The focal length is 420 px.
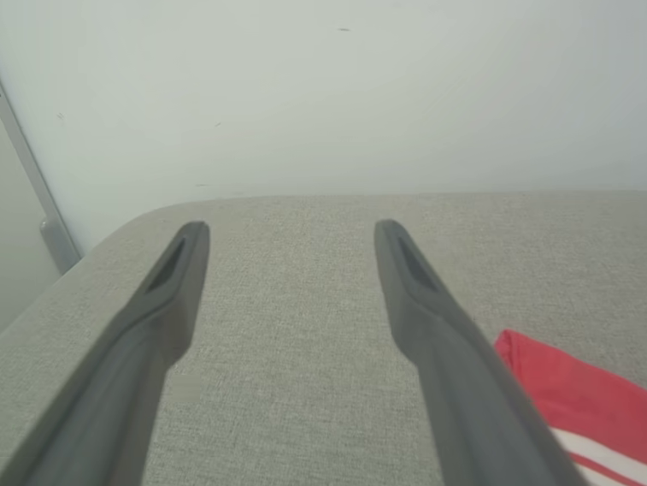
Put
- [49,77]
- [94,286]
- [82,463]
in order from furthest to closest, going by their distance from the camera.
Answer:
[49,77] → [94,286] → [82,463]

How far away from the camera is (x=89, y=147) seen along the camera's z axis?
73.7 cm

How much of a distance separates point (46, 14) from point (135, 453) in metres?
0.774

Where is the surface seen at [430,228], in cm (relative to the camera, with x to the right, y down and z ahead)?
(10.1, -1.5, 39.4)

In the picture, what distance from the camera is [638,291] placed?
0.288 m

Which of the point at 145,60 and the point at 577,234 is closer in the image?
the point at 577,234

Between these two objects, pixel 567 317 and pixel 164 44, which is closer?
pixel 567 317

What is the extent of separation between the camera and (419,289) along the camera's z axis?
0.271 ft

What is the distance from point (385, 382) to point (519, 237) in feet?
0.617

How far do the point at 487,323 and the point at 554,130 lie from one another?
411mm

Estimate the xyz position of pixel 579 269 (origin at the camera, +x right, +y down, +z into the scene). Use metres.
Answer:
(0.190, 0.019, 0.315)

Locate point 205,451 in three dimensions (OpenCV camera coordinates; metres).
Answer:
(-0.065, 0.115, 0.238)

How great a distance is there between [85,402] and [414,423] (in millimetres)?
202

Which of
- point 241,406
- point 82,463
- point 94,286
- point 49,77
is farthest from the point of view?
point 49,77

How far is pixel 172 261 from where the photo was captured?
92 millimetres

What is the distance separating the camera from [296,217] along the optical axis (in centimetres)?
44.9

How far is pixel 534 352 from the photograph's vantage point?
231 millimetres

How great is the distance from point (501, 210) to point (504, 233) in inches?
1.71

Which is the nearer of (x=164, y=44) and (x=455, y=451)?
(x=455, y=451)

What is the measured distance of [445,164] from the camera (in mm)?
623

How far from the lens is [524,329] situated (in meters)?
0.274

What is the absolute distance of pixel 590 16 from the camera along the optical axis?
48.5 centimetres

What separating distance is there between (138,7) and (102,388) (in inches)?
26.30
